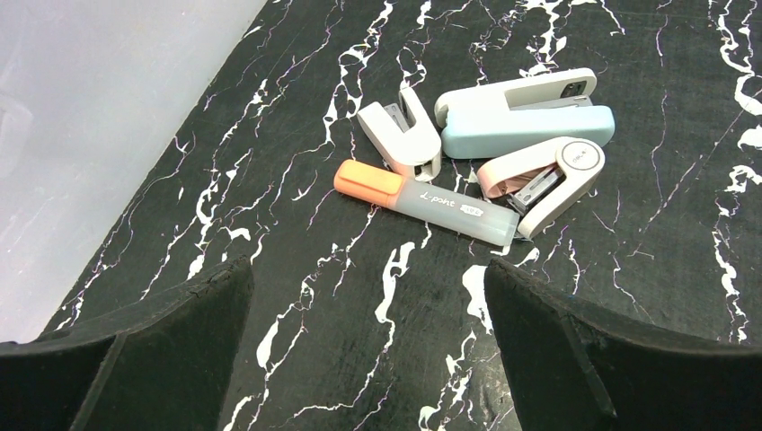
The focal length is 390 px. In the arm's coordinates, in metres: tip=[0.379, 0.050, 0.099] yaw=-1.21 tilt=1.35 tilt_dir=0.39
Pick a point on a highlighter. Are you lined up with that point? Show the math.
Highlighter: at (451, 210)
Going straight down, the gripper lands at: (387, 316)
Gap right in the image ≈ 0.040 m
Gap up in the image ≈ 0.059 m
Image right, in the arm's axes = (cos(yaw), sin(yaw)) = (cos(-1.21), sin(-1.21)) = (0.353, -0.936)
Image up, in the arm's axes = (-sin(yaw), cos(yaw)) = (0.936, 0.353)
Move = gap right * image right + gap up * image up = 0.040 * (0.353, -0.936) + 0.059 * (0.936, 0.353) = (0.069, -0.017) m
Target = tip + move = (0.379, 0.050) + (0.069, -0.017) = (0.448, 0.033) m
Distance to move = sqrt(0.069^2 + (-0.017)^2) = 0.071 m
Lined up (within 0.02 m)? 0.071 >= 0.02, so no
